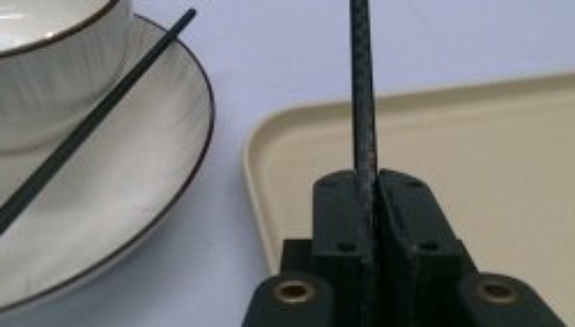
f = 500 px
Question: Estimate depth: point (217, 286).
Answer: Approximately 19.1 cm.

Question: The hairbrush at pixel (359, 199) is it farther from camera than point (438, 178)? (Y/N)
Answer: No hairbrush in this image.

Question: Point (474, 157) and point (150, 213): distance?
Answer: Approximately 15.5 cm.

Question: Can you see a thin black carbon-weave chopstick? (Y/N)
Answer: Y.

